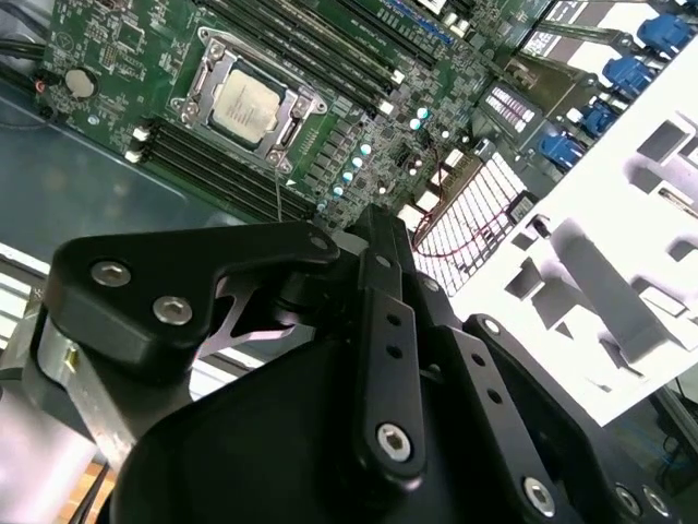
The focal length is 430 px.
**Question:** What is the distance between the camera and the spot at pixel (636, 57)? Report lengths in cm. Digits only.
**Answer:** 19.7

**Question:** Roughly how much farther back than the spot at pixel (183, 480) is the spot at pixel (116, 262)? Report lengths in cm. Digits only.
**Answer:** 2.4

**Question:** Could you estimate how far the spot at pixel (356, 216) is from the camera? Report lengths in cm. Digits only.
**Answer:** 37.0

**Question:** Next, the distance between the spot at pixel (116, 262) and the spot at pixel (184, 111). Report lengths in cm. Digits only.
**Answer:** 28.3

